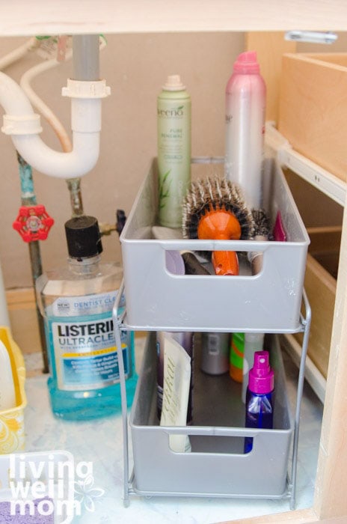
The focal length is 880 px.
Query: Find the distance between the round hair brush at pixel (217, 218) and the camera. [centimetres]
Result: 102.1
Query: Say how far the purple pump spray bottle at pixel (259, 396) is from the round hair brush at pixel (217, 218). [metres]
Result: 0.212
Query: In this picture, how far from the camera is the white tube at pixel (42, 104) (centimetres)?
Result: 115.1
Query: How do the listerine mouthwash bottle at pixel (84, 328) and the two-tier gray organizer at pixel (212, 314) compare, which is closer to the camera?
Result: two-tier gray organizer
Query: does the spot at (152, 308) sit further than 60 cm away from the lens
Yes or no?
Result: Yes
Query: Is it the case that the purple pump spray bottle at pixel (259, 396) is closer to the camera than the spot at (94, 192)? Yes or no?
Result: Yes
